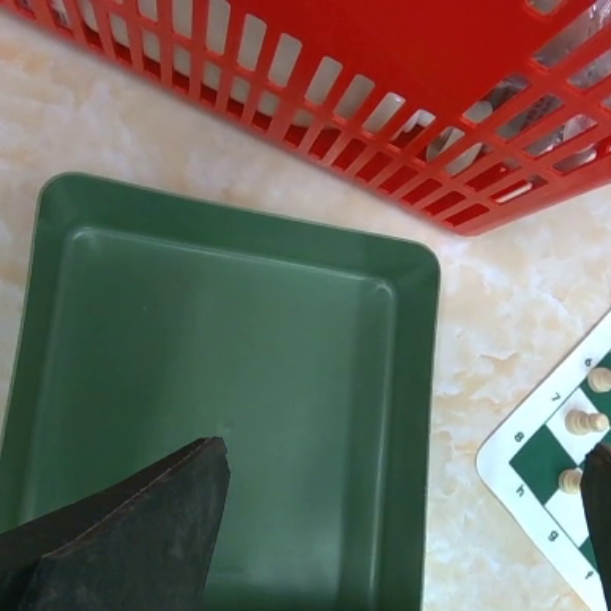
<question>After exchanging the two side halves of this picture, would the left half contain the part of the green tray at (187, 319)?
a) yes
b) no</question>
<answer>b</answer>
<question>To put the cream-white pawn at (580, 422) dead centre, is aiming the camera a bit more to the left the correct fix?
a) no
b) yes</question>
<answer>a</answer>
